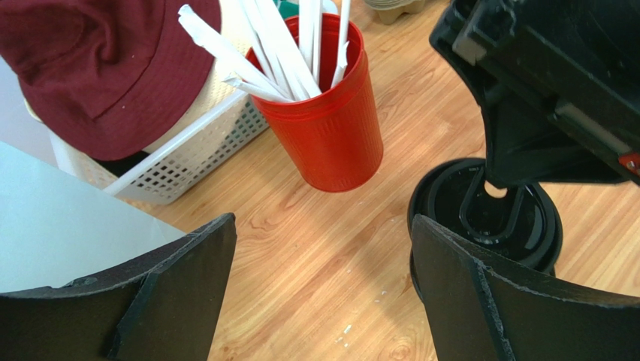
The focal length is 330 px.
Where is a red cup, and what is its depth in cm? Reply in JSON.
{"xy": [325, 127], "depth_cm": 26.9}
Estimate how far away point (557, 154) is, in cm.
15.3
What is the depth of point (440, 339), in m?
0.11
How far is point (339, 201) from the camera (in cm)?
36.7
